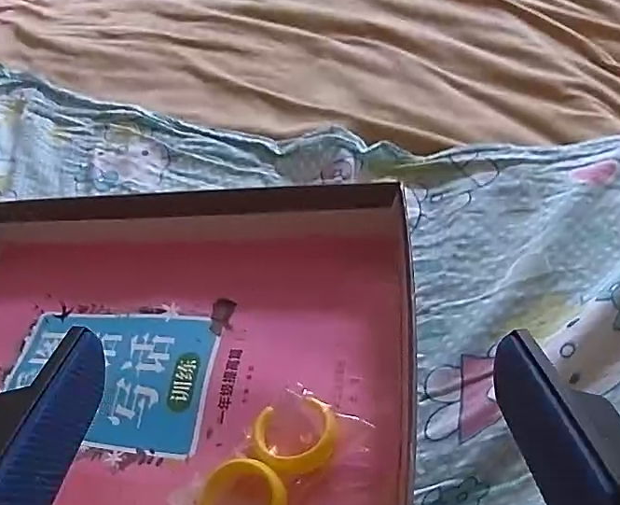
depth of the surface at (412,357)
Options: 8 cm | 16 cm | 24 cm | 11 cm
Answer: 24 cm
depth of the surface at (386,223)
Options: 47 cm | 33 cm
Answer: 33 cm
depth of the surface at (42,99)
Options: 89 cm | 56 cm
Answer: 56 cm
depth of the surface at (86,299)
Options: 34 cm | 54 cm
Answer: 34 cm
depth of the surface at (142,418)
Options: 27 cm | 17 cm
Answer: 27 cm
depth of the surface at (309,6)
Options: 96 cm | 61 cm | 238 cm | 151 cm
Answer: 61 cm
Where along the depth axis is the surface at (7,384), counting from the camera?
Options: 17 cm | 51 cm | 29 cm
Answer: 29 cm
